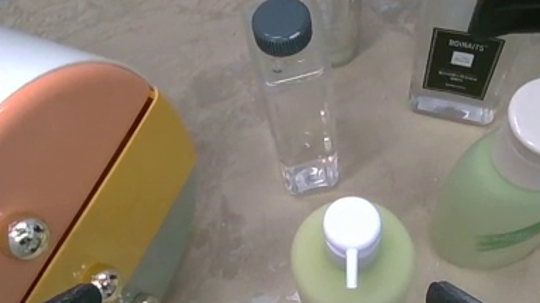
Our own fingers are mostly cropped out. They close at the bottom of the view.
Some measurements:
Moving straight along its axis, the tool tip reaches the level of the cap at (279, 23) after 21.4 centimetres.
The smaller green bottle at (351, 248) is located 13.5 centimetres from the end effector's fingertips.
